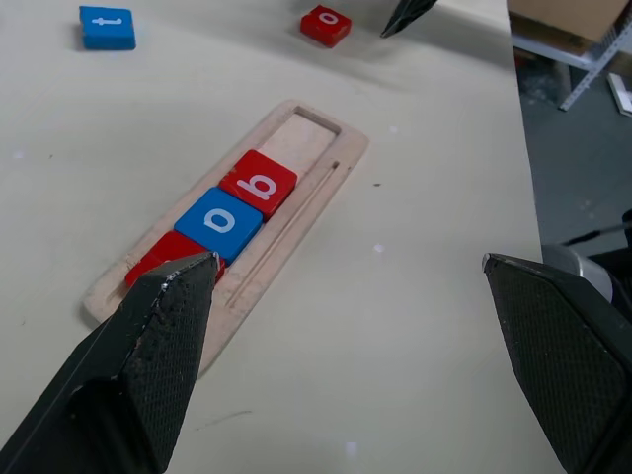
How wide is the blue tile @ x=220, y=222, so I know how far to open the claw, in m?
0.031

